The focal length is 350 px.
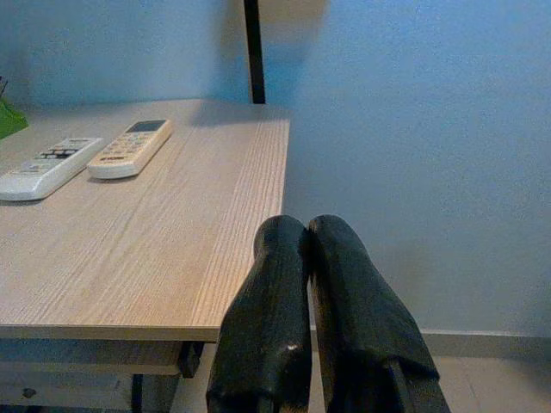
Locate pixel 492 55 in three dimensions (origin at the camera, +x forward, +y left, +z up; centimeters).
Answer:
(52.6, -32.3, 23.0)

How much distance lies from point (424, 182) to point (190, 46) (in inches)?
18.51

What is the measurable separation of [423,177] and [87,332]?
596 millimetres

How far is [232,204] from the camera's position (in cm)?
30.2

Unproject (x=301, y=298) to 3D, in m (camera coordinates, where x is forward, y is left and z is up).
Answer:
(0.066, -0.004, -0.017)

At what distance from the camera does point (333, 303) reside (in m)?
0.07

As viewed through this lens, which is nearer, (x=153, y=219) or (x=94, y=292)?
(x=94, y=292)

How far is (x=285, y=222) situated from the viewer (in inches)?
3.77

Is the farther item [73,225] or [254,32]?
[254,32]

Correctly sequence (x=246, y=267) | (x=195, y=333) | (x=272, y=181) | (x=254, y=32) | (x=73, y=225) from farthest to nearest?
1. (x=254, y=32)
2. (x=272, y=181)
3. (x=73, y=225)
4. (x=246, y=267)
5. (x=195, y=333)

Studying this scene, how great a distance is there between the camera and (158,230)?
27.5 cm

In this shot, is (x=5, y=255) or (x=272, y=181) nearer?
(x=5, y=255)

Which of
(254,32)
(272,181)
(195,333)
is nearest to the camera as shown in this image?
(195,333)

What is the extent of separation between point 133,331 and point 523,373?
102.2 cm

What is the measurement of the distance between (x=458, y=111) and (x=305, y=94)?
25.5 centimetres

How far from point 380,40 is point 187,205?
0.40 meters

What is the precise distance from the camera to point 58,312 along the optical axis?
20.9 cm

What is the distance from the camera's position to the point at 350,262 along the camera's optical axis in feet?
0.24

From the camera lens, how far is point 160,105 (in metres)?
0.57

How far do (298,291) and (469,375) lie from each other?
3.332ft

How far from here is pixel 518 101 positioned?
561 millimetres

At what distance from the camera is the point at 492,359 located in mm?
901

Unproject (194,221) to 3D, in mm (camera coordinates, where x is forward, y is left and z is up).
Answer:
(282, 68, -11)
